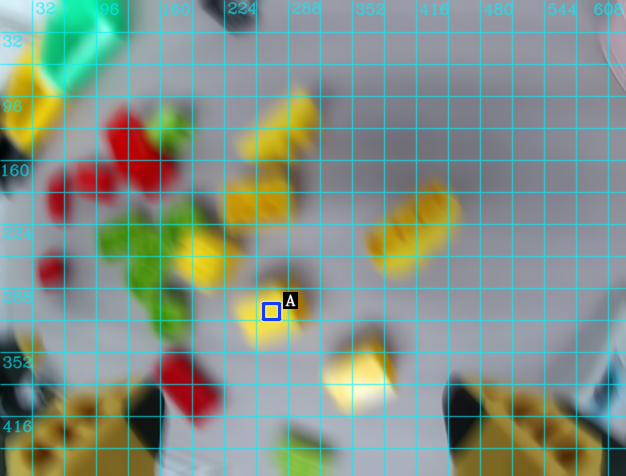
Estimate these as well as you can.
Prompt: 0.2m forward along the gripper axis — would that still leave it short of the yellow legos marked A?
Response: nope

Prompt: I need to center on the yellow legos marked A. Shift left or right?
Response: left

